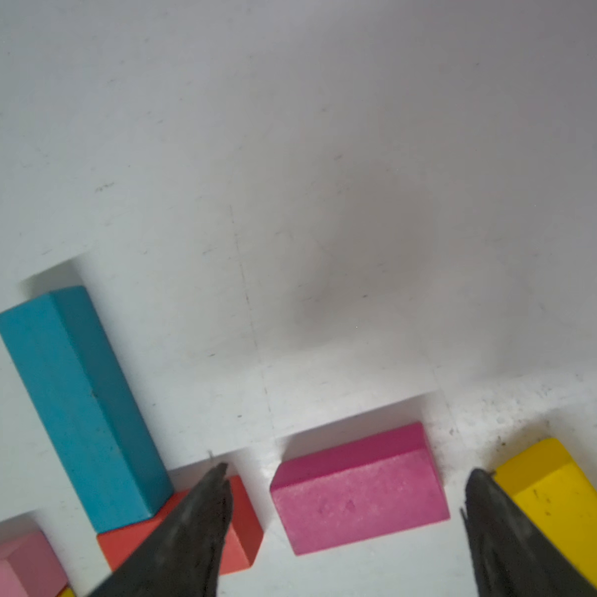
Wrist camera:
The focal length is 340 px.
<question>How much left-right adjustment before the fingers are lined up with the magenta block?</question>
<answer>Right: 0.008 m.</answer>
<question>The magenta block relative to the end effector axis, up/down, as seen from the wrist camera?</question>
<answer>Down: 0.021 m.</answer>
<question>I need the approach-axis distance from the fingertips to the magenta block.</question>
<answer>0.014 m.</answer>
